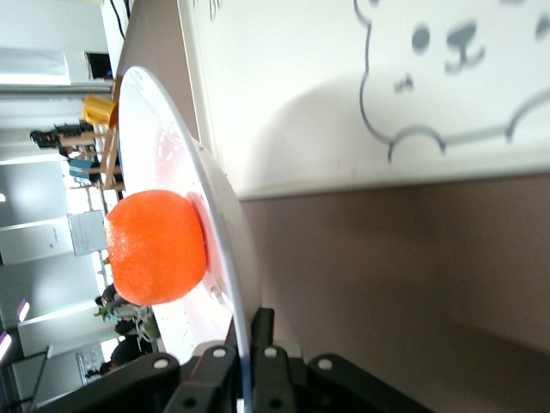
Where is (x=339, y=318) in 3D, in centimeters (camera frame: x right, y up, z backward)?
(4.2, -7.6, -22.6)

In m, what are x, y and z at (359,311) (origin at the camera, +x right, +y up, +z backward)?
(0.051, -0.065, -0.207)

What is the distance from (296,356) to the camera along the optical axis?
0.125 metres

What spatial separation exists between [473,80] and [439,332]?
0.372 feet

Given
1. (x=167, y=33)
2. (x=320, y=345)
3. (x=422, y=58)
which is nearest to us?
(x=422, y=58)

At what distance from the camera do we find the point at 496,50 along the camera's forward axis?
0.115 meters

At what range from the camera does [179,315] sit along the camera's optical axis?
0.251m

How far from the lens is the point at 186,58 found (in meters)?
0.404

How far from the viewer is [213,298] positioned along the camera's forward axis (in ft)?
0.691

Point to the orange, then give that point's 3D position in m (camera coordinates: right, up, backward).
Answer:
(156, 247), at (-0.064, -0.021, -0.176)

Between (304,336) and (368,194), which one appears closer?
(368,194)

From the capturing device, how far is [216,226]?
0.117 metres

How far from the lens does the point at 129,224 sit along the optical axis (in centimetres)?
17.4

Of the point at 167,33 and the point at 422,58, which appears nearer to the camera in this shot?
the point at 422,58

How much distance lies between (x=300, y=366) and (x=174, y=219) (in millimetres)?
106

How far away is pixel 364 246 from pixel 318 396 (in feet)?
0.336

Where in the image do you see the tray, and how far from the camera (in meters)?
[344, 77], 0.184 meters

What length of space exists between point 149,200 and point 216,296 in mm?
72

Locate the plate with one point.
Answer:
[219,198]

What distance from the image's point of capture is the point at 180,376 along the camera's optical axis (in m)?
0.110
